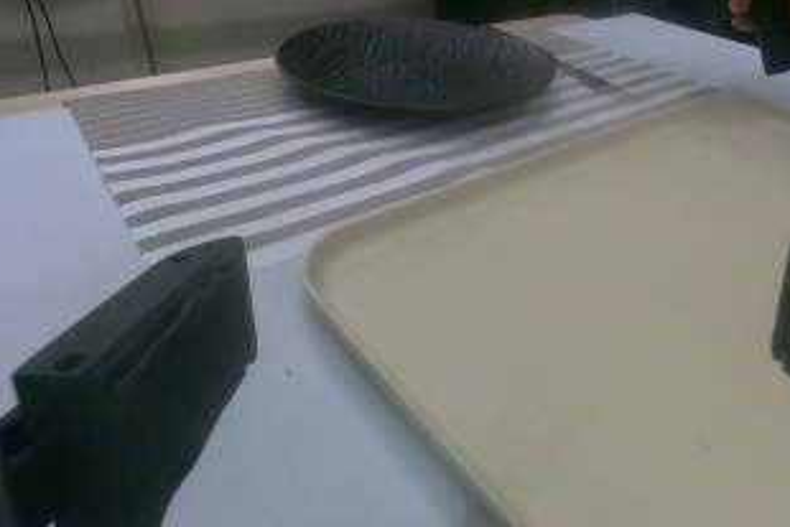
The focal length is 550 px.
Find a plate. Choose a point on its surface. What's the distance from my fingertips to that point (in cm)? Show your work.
Where the fingertips would meet: pixel (506, 253), depth ~ 11.2 cm
Plate: pixel (393, 62), depth ~ 44.3 cm
Ahead = object depth - fingertip depth = 44.3 - 11.2 = 33.1 cm
Right of the fingertips ~ -5.9 cm
Down from the fingertips ~ -13.4 cm
Straight-line distance = sqrt(ahead**2 + right**2 + down**2) = sqrt(33.1**2 + (-5.9)**2 + (-13.4)**2) = 36.2 cm
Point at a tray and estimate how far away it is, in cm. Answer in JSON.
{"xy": [549, 301], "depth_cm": 22.5}
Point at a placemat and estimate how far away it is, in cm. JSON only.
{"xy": [233, 156], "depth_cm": 31.3}
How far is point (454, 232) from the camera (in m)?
0.26
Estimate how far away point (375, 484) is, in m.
0.16
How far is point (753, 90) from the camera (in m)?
0.48
